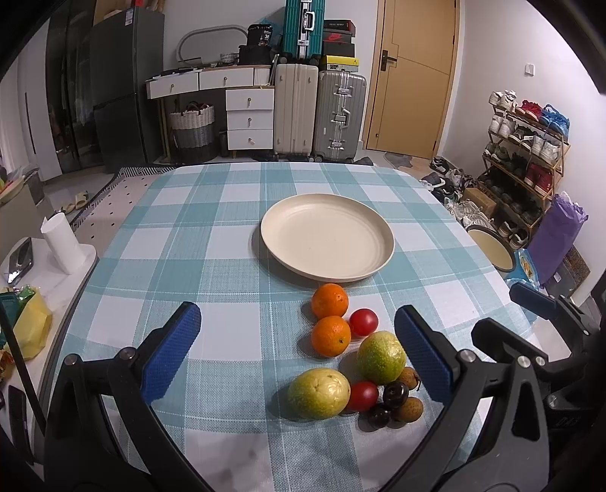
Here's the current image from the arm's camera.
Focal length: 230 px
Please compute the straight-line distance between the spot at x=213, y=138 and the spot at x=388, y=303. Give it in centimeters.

215.0 centimeters or so.

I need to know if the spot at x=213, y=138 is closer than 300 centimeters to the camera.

yes

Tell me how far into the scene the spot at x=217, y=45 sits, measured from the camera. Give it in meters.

1.625 meters or so.

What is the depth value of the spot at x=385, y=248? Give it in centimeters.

Looks like 38.6 centimeters.

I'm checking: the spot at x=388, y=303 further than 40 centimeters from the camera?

no

